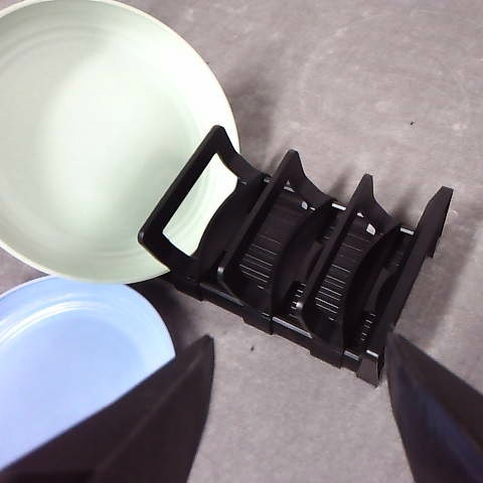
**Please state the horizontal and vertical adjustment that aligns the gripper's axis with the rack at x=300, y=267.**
right 0.1 in, then down 2.8 in

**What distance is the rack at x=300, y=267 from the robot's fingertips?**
about 8.6 in

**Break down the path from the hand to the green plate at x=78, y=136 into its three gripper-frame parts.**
left 6.2 in, then up 0.9 in, then forward 8.9 in

